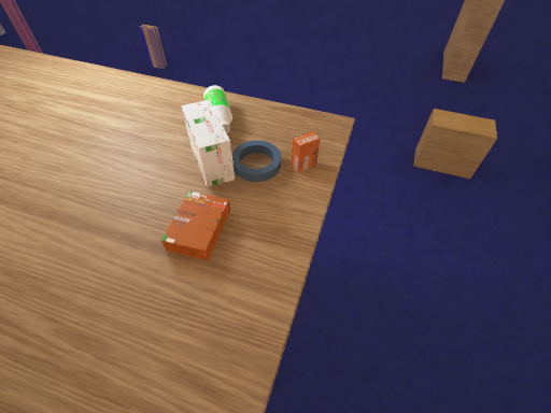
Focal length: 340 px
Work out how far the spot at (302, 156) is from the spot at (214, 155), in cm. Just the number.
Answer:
18.6
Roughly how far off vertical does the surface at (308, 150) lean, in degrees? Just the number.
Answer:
1
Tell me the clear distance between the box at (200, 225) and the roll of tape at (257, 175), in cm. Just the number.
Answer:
8.6
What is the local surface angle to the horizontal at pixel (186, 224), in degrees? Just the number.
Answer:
0
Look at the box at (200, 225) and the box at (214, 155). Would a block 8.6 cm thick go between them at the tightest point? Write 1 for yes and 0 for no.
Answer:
0
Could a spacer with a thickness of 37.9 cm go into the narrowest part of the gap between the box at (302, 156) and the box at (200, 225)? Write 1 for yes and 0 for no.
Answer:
0
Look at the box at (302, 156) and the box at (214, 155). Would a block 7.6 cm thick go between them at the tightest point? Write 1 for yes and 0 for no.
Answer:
1
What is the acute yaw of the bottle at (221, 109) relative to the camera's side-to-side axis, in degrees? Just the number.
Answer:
75
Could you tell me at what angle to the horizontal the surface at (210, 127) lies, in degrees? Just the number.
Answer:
0
